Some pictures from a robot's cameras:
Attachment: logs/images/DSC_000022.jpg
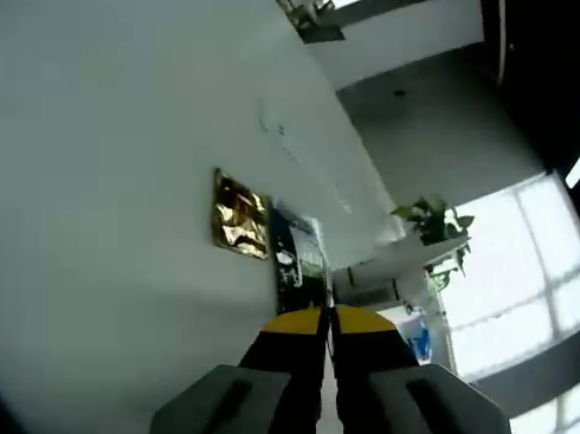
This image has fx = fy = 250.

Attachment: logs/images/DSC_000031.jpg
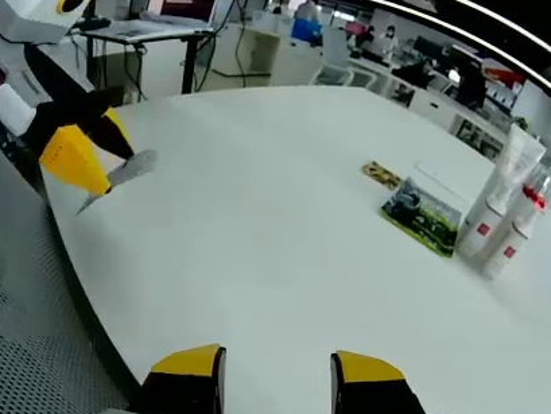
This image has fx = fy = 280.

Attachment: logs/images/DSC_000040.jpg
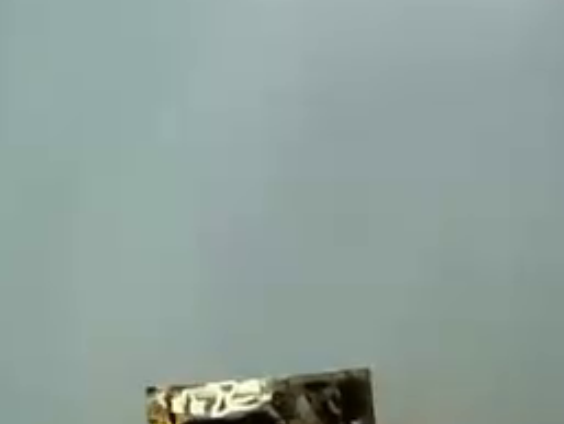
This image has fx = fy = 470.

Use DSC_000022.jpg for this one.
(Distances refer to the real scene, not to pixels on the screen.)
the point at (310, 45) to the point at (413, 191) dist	1.86 meters
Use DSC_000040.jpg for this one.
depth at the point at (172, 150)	0.15 meters
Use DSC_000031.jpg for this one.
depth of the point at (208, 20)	0.61 meters
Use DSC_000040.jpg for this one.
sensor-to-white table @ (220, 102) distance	0.15 meters
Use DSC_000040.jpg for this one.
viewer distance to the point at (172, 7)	0.16 meters
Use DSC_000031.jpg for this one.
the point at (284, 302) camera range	0.22 meters
